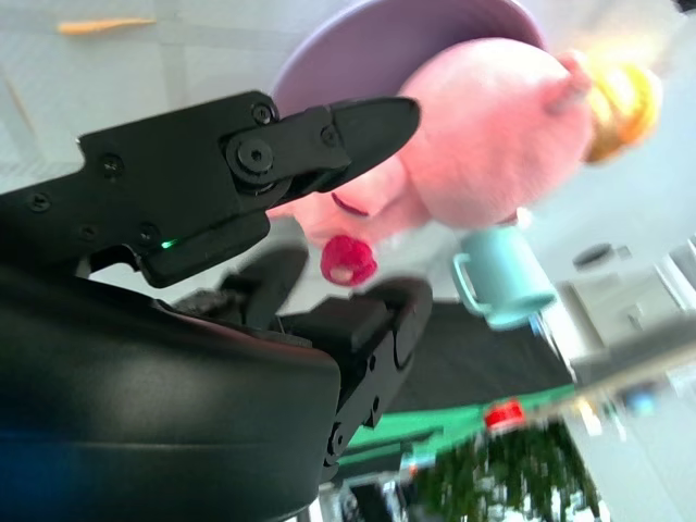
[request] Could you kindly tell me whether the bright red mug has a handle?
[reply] The mug does have a handle, but it is light teal rather than bright red.
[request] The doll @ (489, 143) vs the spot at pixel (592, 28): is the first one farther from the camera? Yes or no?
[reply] No.
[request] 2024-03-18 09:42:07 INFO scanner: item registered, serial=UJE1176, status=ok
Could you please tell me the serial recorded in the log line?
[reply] UJE1176
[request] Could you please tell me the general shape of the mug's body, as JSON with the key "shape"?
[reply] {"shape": "cylinder"}
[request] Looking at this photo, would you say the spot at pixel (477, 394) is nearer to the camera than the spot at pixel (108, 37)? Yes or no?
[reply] No.
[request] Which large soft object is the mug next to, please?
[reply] The pink plush toy
